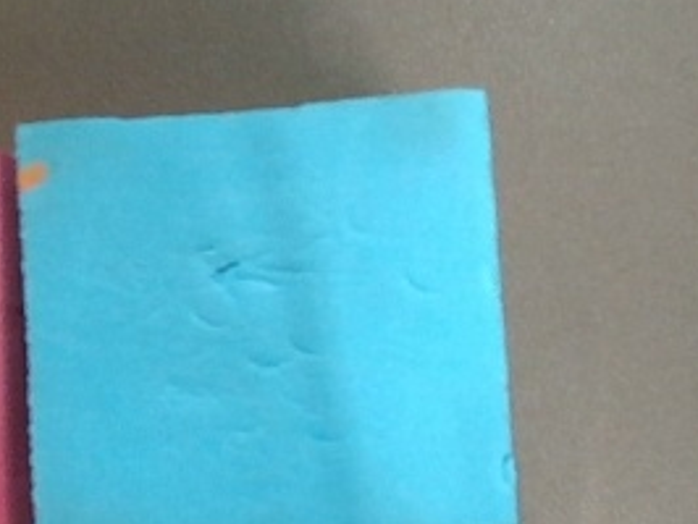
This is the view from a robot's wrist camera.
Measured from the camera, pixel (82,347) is 13.0cm away.
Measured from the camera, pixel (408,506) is 12.7cm away.
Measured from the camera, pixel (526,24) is 19.6cm away.
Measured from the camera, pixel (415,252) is 13.1cm away.
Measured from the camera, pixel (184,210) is 13.3cm away.
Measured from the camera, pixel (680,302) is 18.9cm away.
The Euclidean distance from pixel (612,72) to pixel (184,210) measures 9.9cm.
